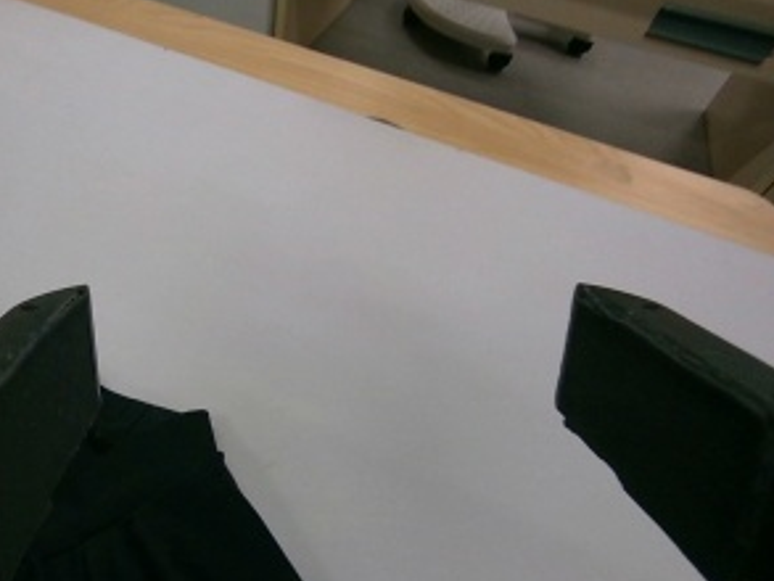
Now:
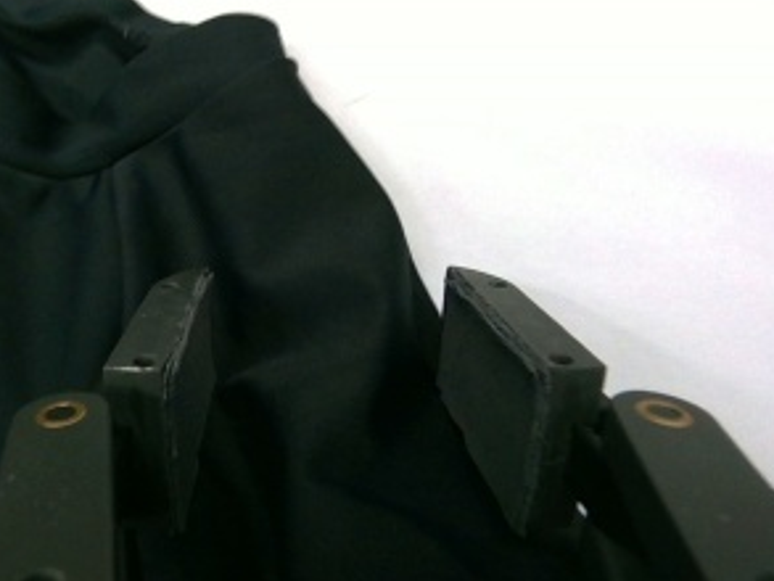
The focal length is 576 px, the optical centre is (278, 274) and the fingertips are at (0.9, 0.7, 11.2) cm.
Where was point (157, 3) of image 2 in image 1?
[120, 383]
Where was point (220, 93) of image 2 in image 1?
[166, 487]
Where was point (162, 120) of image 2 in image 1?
[122, 508]
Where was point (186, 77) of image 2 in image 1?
[143, 473]
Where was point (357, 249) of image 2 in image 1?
out of view
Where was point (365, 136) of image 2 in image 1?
[280, 496]
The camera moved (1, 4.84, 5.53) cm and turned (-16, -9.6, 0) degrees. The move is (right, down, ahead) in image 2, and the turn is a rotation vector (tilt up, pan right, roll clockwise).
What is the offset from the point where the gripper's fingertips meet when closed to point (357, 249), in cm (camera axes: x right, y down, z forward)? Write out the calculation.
Same point in image 1: out of view, so can't triangulate
Depth by eye: about 10.5 cm
Right of the camera = (x - centre x) * depth / focal length = (357 - 278) * 10.5 / 576 = 1.4 cm
Down from the camera = (y - centre y) * depth / focal length = (249 - 274) * 10.5 / 576 = -0.5 cm
From the fingertips = (right, down, depth) - fingertips = (1.4, -0.5, 10.5) - (0.9, 0.7, 11.2) = (0.5, -1.2, -0.7) cm
Is that point where the fingertips would close? maybe
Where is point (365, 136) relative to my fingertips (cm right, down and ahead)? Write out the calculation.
Same point in image 1: (280, 496)
Lens distortion: small
With the camera's turn undone = (280, 496) rotated by (16, 9.6, 0) degrees = (375, 327)
Parallax in y = 327 - 136 = 191 px
Pixels from centre = 327 - 274 = 53 px
Depth = (focal length * move down - pixels from centre * move ahead) / parallax = (576 * 4.84 - 53 * 5.53) / 191 = (2787.84 - 293.09) / 191 = 2494.75 / 191 = 13.1 cm
Right of the camera = (x - centre x) * depth / focal length = (365 - 278) * 13.1 / 576 = 2.0 cm
Down from the camera = (y - centre y) * depth / focal length = (136 - 274) * 13.1 / 576 = -3.1 cm
From the fingertips = (right, down, depth) - fingertips = (2.0, -3.1, 13.1) - (0.9, 0.7, 11.2) = (1.1, -3.8, 1.9) cm
Is that point where the fingertips would close? no
